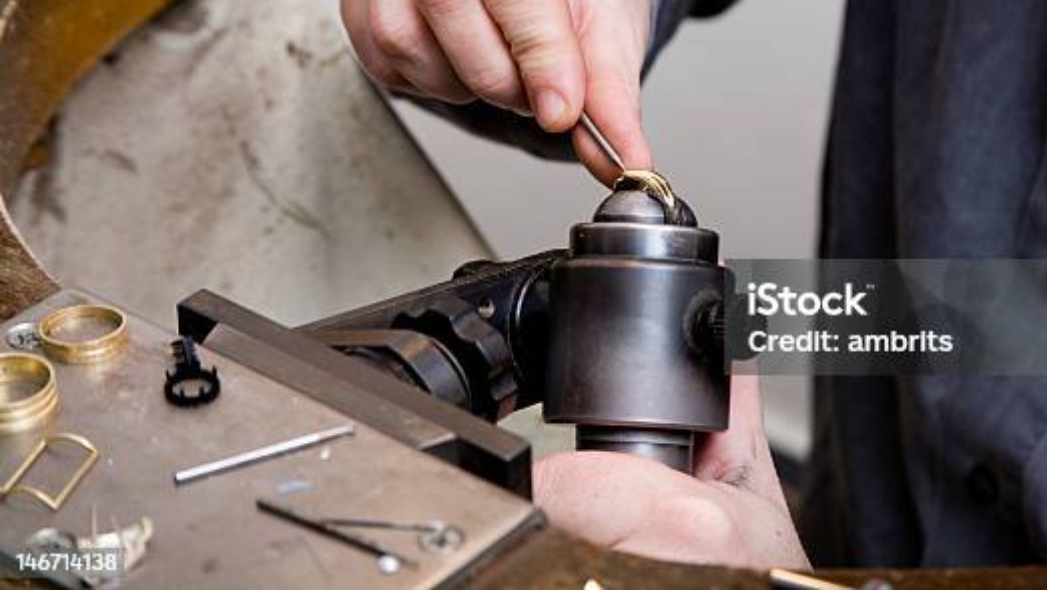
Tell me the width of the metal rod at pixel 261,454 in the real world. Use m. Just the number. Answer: 0.003
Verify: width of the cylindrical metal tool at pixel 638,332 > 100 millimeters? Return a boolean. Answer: False
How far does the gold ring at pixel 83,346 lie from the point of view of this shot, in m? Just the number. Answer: 0.643
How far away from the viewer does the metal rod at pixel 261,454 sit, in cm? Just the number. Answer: 61.0
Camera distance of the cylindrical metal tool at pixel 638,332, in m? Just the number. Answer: 0.720
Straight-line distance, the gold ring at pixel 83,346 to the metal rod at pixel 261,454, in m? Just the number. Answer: 0.069
